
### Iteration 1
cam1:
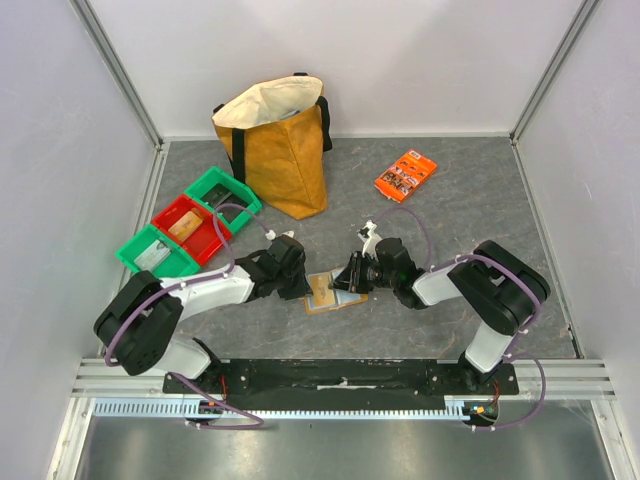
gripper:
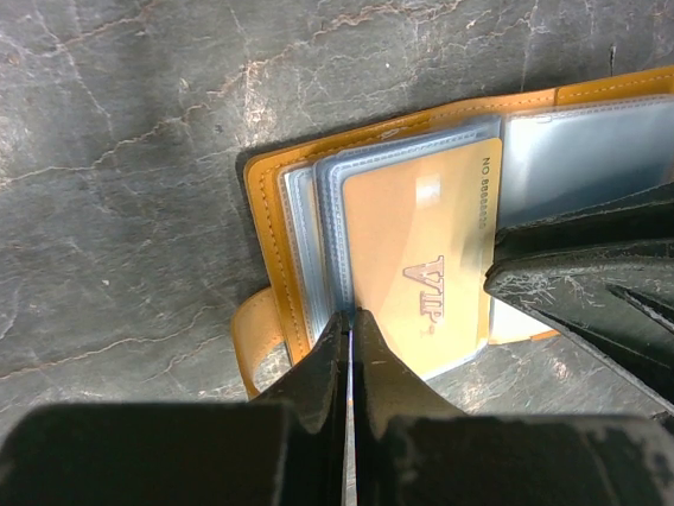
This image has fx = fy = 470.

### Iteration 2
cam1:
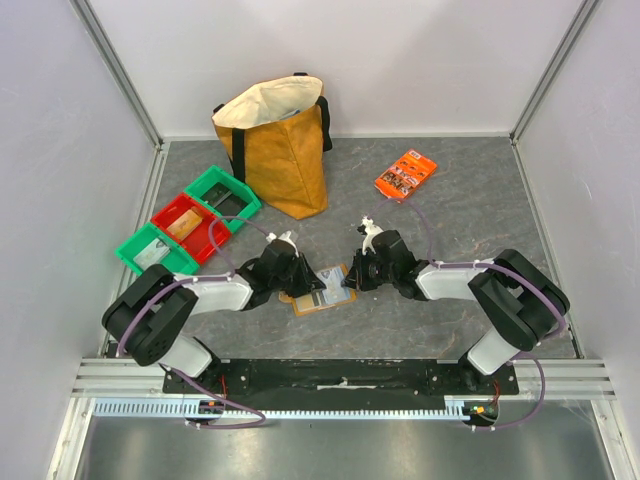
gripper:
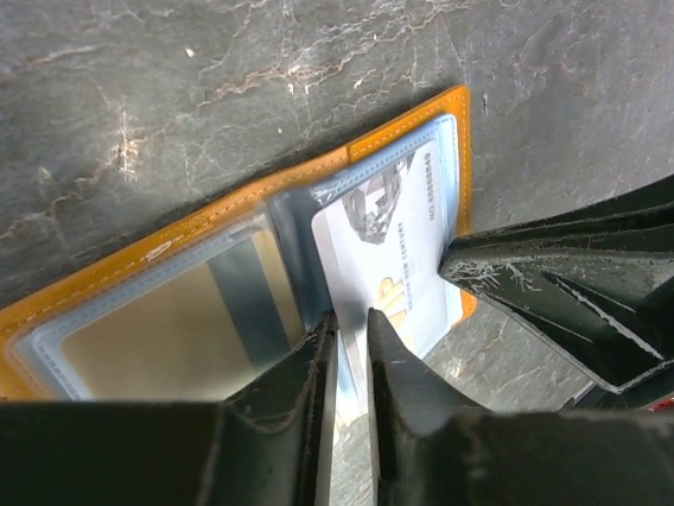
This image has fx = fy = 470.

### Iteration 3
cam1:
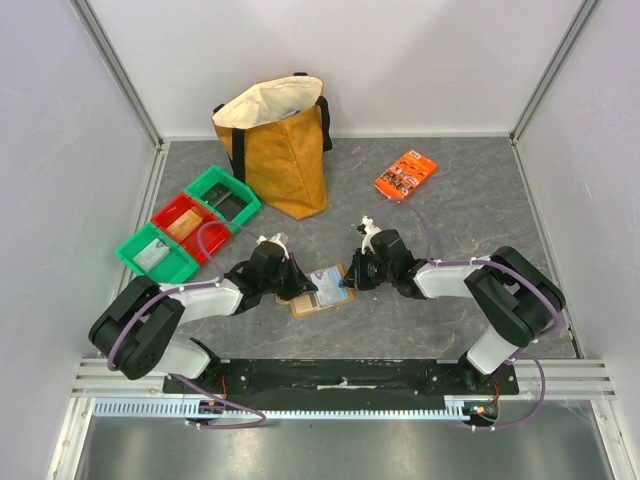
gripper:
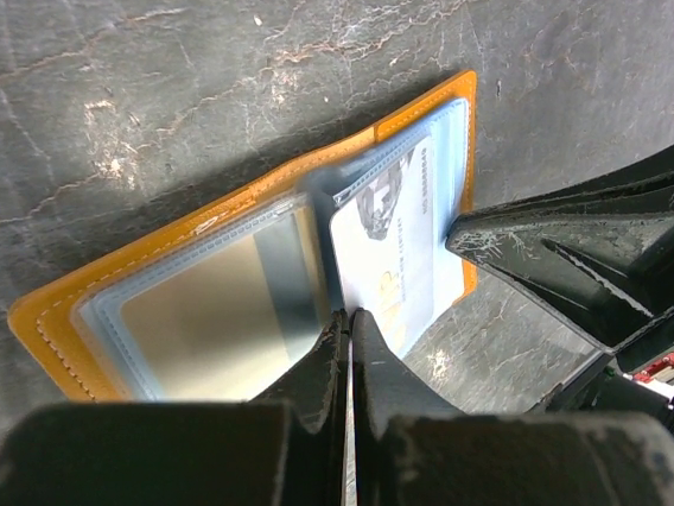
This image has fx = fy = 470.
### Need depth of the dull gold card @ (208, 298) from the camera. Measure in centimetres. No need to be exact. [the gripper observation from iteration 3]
About 12 cm

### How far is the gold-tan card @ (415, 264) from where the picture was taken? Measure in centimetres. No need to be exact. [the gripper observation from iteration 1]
About 15 cm

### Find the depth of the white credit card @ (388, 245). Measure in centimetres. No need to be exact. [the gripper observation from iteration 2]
About 16 cm

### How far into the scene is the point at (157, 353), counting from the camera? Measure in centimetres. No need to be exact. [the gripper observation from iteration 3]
About 12 cm

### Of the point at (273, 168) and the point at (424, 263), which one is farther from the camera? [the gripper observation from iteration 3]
The point at (424, 263)

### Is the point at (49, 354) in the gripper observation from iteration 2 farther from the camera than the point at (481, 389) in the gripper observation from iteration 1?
Nope

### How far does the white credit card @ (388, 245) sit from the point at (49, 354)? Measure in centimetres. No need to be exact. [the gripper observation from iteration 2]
About 10 cm

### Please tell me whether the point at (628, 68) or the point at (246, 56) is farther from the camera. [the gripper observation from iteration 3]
The point at (628, 68)

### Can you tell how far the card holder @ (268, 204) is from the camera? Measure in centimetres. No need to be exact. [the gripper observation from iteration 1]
About 13 cm

